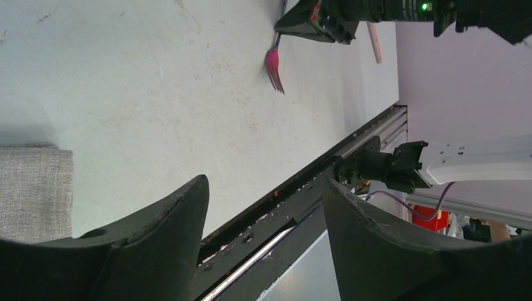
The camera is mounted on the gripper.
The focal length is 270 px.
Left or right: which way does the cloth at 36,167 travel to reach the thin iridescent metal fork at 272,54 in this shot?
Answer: Right.
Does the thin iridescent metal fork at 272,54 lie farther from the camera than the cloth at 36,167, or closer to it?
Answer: Farther.
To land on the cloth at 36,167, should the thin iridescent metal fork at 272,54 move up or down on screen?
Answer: Down.
